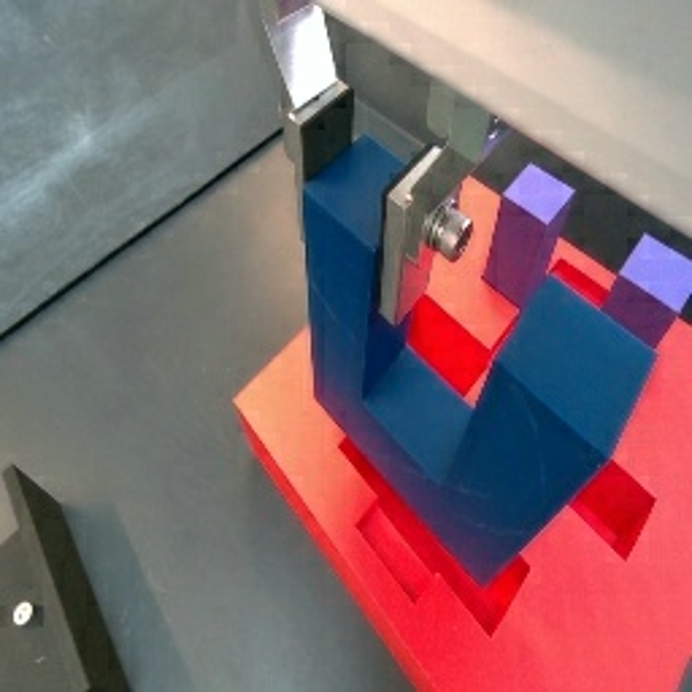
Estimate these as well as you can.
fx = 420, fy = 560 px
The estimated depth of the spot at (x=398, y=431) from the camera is 17 cm.
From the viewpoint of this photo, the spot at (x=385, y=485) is 27 cm away.
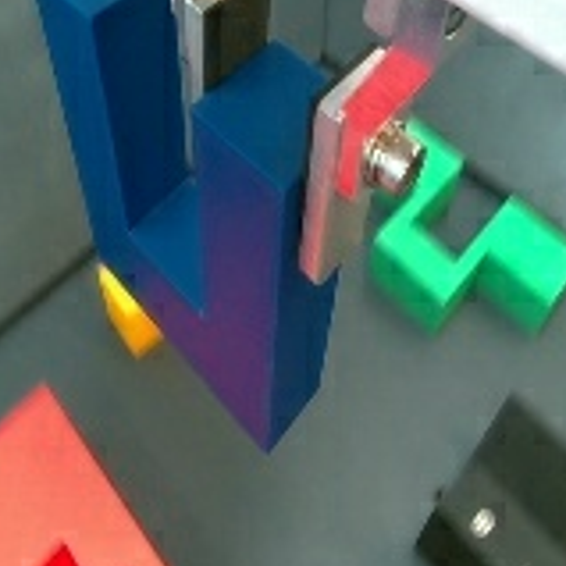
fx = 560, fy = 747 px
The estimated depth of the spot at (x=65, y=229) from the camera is 40 cm.
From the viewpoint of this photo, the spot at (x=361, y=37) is 53 cm away.
